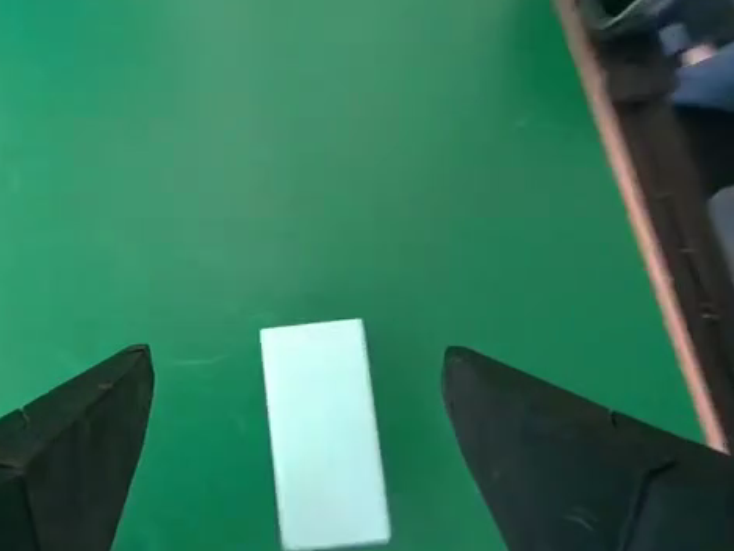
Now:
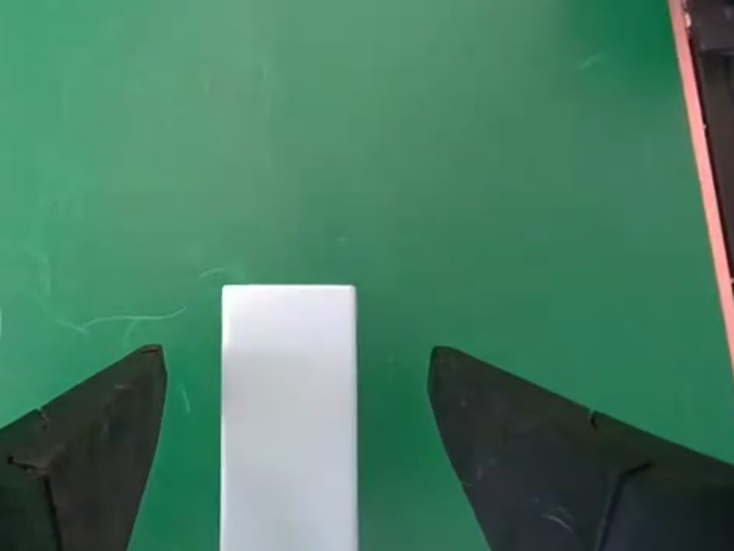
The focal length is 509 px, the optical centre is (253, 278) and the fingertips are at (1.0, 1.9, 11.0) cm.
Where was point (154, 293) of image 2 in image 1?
[203, 344]
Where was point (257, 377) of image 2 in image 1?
[295, 400]
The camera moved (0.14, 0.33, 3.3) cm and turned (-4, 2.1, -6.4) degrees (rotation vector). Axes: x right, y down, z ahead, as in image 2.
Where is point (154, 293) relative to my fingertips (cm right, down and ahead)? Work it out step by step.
In image 1: (203, 344)
Lens distortion: small
Corrected for the turn = (203, 344) rotated by (4, -2.1, 6.4) degrees = (179, 301)
Disparity in x = 179 - 154 = 25 px
Pixels from centre = 179 - 253 = -74 px
Depth = (focal length * move right - pixels from centre * move ahead) / disparity = (509 * 0.14 - (-74) * 3.3) / 25 = (71.26 - (-244.2)) / 25 = 315.46 / 25 = 12.6 cm
Right of the camera = (x - centre x) * depth / focal length = (154 - 253) * 12.6 / 509 = -2.5 cm
Down from the camera = (y - centre y) * depth / focal length = (293 - 278) * 12.6 / 509 = 0.4 cm
Offset = (right, down, depth) - fingertips = (-2.5, 0.4, 12.6) - (1.0, 1.9, 11.0) = (-3.5, -1.5, 1.6) cm
Would closing now pinch that exact spot? no
